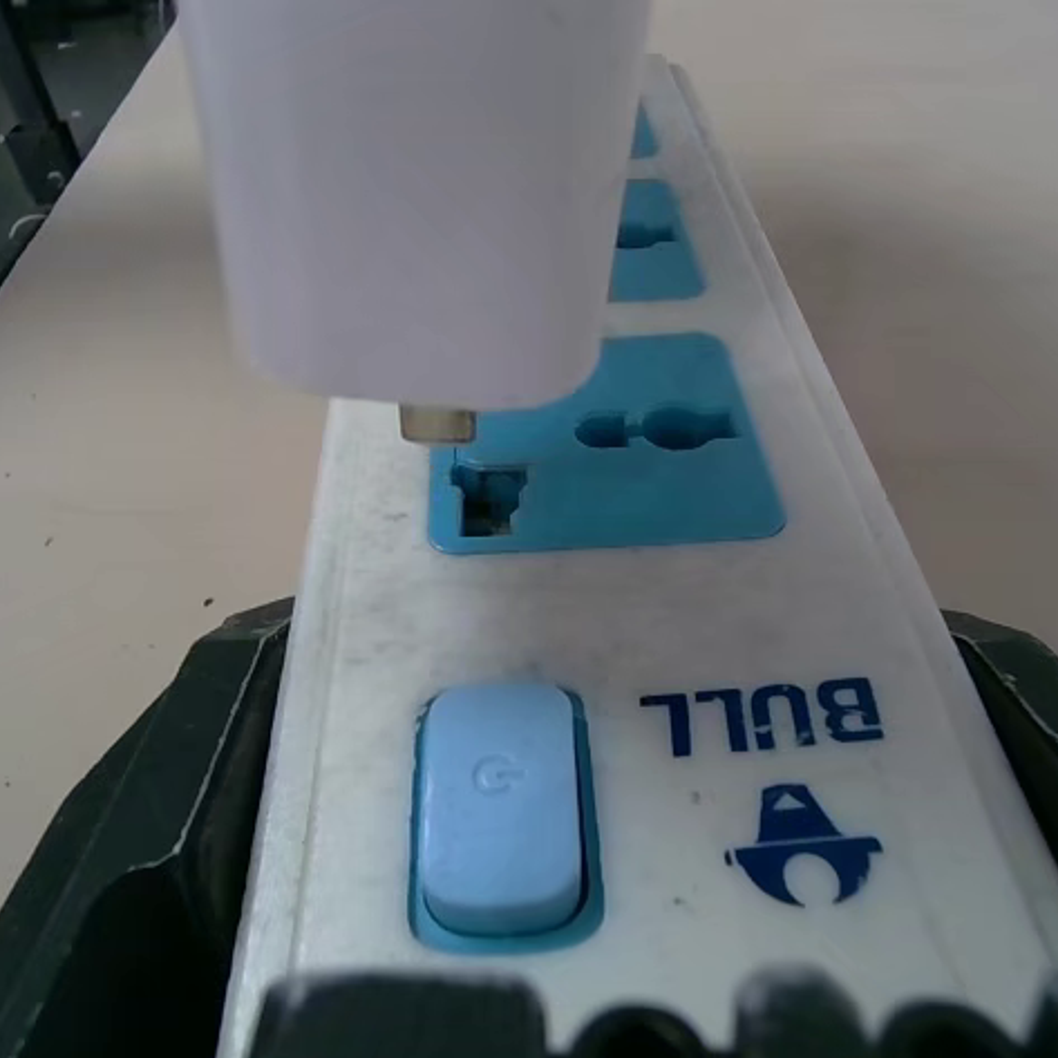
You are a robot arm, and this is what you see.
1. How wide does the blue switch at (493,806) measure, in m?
Approx. 0.011 metres
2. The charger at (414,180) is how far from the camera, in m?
Approx. 0.055 metres
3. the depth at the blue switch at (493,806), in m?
Approx. 0.063 metres
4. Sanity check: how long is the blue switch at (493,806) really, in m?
Approx. 0.018 metres
